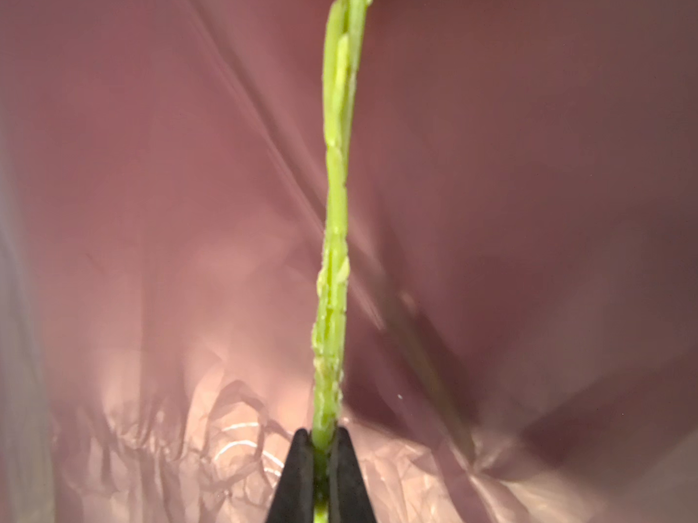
[request] For this image, determine the depth of the spot at pixel (x=619, y=49). Report lengths in centimeters. Tell me briefly.
[reply] About 8.8 cm from the camera.
[request] If I'm looking through this camera, how far away is the spot at pixel (x=690, y=415)? Report lengths in centimeters. Answer in a sentence.
[reply] It's about 9.5 cm away.
[request] The spot at pixel (x=138, y=259) and the spot at pixel (x=458, y=203): which is further from the camera? Answer in a sentence.
[reply] The farther one is the spot at pixel (x=138, y=259).
[request] Estimate depth: the spot at pixel (x=108, y=394). Report lengths in centimeters. Tell me briefly.
[reply] Roughly 13.8 cm from the viewpoint.
